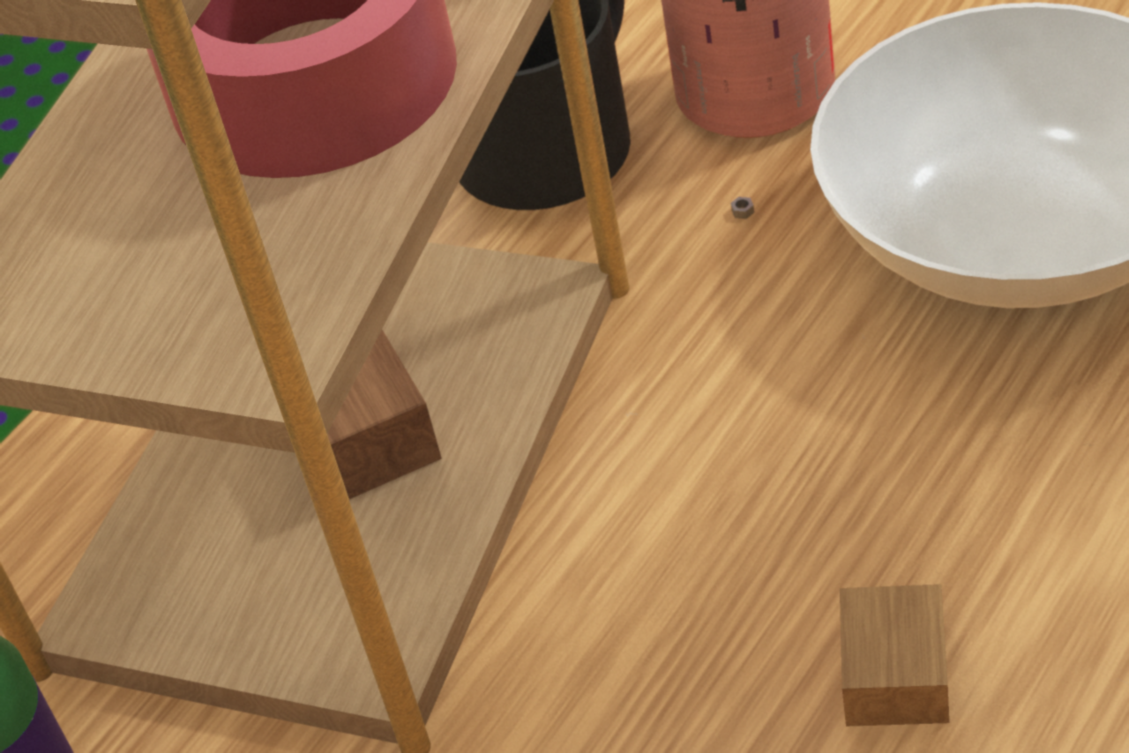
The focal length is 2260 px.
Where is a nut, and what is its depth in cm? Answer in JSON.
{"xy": [741, 204], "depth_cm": 105.4}
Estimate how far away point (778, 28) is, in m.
1.037
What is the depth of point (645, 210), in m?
1.065
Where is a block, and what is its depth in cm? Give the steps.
Position in the image: (893, 655)
Edge pixels: (890, 586), (896, 724)
Size in the image = √((896 − 890)² + (724 − 586)²) = 138 px
Physical size ≈ 5.2 cm
Distance from the camera = focal length × physical size / size in the image = 2260 × 5.2 / 138 = 85.2 cm
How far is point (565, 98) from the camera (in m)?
1.034
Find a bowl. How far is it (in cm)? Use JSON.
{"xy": [988, 153], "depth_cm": 104.8}
